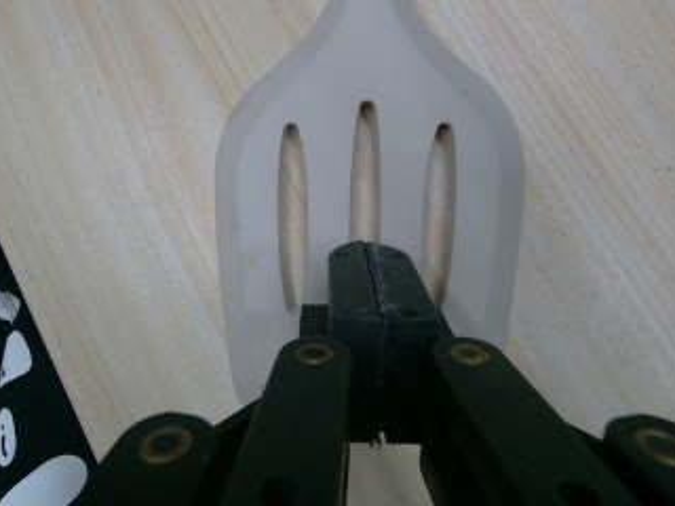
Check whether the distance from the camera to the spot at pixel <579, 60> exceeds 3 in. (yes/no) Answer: Yes.
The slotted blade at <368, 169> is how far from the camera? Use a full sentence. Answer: From the lens, the slotted blade at <368, 169> is about 4.6 in away.
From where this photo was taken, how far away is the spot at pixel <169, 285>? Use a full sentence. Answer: The camera sees the spot at pixel <169, 285> at a depth of 4.6 in.
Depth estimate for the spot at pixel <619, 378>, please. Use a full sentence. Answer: The distance from the camera to the spot at pixel <619, 378> comes out to 4.3 in.
